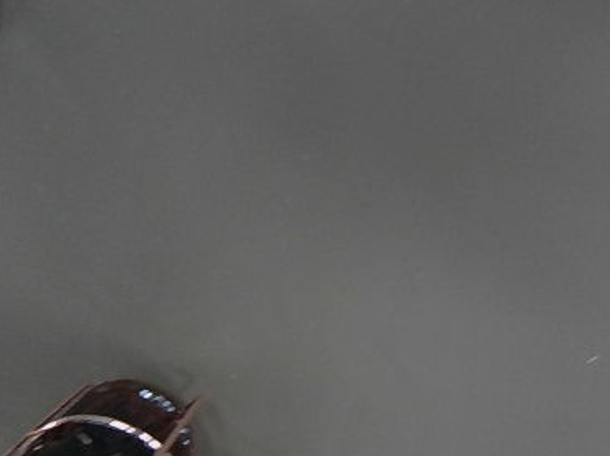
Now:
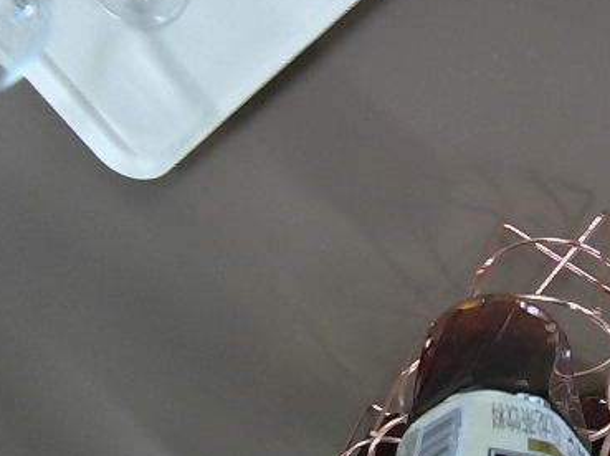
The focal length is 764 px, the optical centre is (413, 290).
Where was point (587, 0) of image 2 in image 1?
[92, 156]
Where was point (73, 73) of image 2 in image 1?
out of view
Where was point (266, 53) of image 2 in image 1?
out of view
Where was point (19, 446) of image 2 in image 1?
out of view
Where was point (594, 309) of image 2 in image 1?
out of view
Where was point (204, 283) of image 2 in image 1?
out of view
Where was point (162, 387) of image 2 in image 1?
out of view
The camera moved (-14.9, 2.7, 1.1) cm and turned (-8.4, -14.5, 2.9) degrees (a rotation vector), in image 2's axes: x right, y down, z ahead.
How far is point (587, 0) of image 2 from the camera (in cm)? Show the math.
In image 1: (92, 156)
Lens distortion: small
Without the rotation = (92, 156) rotated by (8.4, 14.5, -2.9) degrees = (286, 62)
Parallax in x = 286 − 587 = -301 px
Pixels from centre = 286 − 413 = -127 px
Depth = (focal length × move right − pixels from centre × move ahead) ÷ parallax = (764 × (-14.9) − (-127) × 1.1) ÷ (-301) = (-11383.6 − (-139.7)) ÷ (-301) = -11243.9 ÷ (-301) = 37.4 cm
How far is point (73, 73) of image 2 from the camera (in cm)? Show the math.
In image 1: out of view, so can't triangulate
Depth by eye ≈ 45.6 cm
